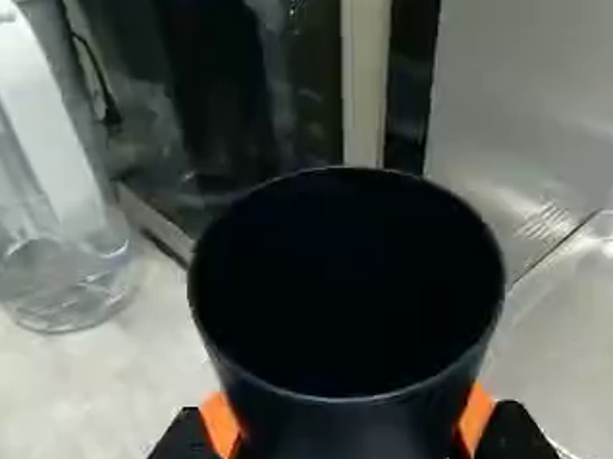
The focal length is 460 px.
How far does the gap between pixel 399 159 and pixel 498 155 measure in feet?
0.28

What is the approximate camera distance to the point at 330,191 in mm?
152

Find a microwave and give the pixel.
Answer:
(234,35)

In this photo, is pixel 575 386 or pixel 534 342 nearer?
pixel 575 386

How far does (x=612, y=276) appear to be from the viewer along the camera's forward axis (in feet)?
1.38

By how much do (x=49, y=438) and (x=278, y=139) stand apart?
270 millimetres

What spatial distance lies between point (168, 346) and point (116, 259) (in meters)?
0.08

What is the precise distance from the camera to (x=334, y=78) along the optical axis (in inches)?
7.84

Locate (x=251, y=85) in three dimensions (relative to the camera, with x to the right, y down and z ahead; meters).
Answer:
(-0.026, -0.070, 0.249)

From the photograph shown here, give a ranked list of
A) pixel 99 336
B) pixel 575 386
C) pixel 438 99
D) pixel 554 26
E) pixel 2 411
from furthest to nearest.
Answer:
pixel 99 336 → pixel 2 411 → pixel 575 386 → pixel 554 26 → pixel 438 99

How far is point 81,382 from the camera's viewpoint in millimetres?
372

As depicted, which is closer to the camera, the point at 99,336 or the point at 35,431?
the point at 35,431

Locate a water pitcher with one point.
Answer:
(2, 132)

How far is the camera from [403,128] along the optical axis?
0.643ft

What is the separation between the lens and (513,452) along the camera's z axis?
112mm

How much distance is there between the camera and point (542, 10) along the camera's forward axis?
22.3cm

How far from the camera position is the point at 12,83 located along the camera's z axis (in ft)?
0.83

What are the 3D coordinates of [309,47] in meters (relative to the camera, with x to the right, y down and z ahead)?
(0.002, -0.074, 0.205)

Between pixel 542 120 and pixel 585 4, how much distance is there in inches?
2.37
